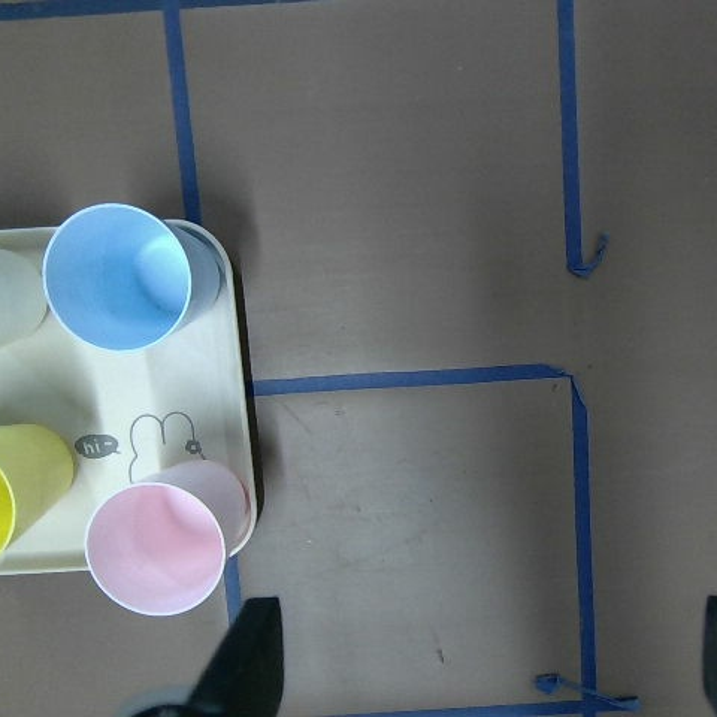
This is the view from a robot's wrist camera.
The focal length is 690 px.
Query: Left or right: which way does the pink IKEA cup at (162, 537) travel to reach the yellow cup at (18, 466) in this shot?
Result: Left
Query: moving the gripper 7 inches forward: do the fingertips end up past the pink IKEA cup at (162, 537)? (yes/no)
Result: No
